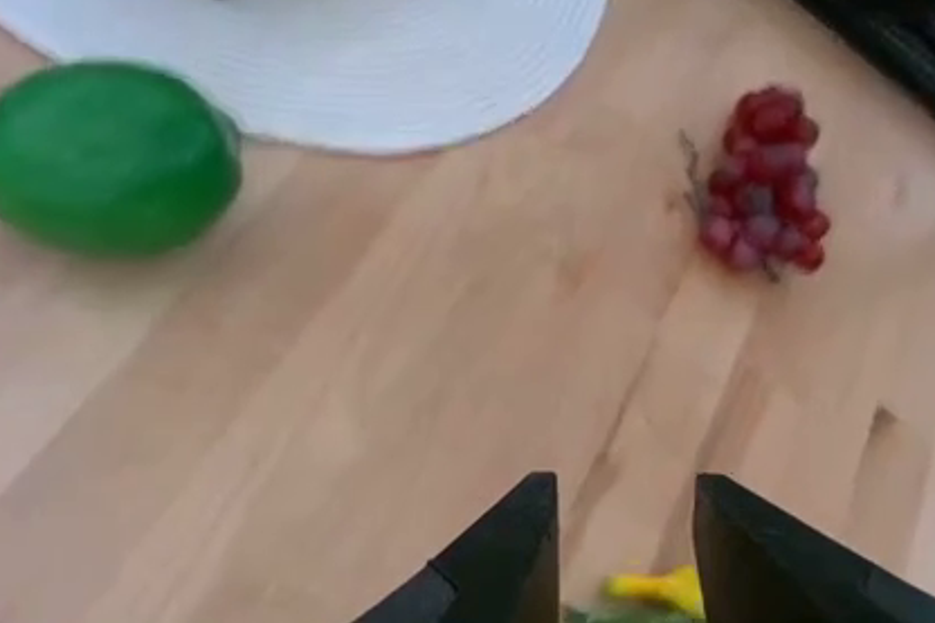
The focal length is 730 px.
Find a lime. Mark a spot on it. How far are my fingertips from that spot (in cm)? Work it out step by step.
Where the fingertips would meet: pixel (623, 510), depth ≈ 11.0 cm
Lime: pixel (97, 151), depth ≈ 24.0 cm
Forward = object depth - fingertip depth = 24.0 - 11.0 = 13.0 cm
Right of the fingertips ≈ -16.3 cm
Down from the fingertips ≈ -9.6 cm
Total distance = √(forward² + right² + down²) = √(13.0² + (-16.3)² + (-9.6)²) = 23.0 cm
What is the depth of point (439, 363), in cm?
32.6
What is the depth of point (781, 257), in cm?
39.7
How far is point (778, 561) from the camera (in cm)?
7.5
